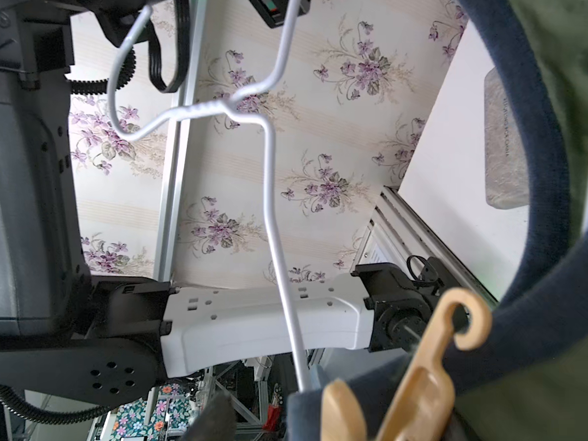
(1) Roughly how much farther back than the spot at 280,312 is the spot at 170,145? In inches, please. Round it.
Solution: 9 inches
(2) Tell me whether the spot at 89,341 is closer to the camera than the spot at 436,269.
Solution: yes
(3) How far does the camera sit from the spot at 131,309? In inches, please. Round it.
Solution: 12 inches
(4) how far is it the spot at 240,209 to the spot at 131,309
In inches, please. Round it.
Solution: 14 inches
(5) Checking: how far is the spot at 240,209 from my camera right now? In inches, please. Round it.
Solution: 25 inches
